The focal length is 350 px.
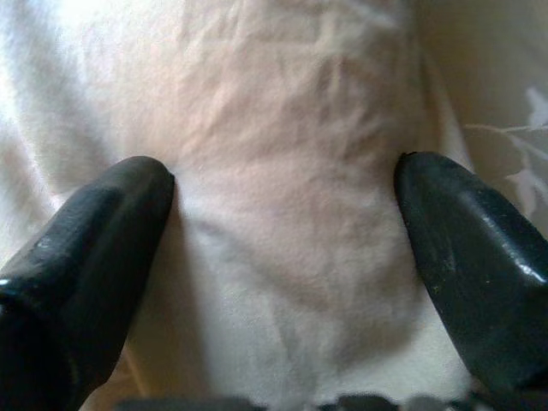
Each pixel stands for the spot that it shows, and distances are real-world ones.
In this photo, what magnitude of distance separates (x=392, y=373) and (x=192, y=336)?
0.159 ft

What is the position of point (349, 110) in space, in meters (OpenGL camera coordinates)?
(0.019, 0.023, -0.086)

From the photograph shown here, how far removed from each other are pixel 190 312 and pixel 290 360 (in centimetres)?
2.6

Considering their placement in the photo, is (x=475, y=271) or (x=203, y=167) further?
(x=203, y=167)

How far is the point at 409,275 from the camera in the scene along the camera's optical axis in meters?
0.086

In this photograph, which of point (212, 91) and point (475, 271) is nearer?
point (475, 271)

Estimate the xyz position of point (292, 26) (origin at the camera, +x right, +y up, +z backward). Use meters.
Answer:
(0.005, 0.044, -0.085)

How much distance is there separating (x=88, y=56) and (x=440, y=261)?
0.343 ft

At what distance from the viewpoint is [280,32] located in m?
0.085

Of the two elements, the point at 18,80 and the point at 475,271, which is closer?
the point at 475,271

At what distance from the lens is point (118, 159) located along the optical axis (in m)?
0.094

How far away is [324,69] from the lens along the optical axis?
0.085m

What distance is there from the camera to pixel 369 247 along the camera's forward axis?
0.276 ft

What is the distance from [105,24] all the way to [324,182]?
7.3cm

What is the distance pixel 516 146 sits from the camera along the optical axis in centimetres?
18.0

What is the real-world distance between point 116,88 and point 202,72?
0.083 feet

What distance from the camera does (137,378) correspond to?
0.079 meters

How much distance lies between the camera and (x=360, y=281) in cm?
8.2

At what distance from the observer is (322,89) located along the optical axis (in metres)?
0.085

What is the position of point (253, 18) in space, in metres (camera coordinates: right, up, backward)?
(-0.005, 0.046, -0.085)

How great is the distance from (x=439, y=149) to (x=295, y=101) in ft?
0.192
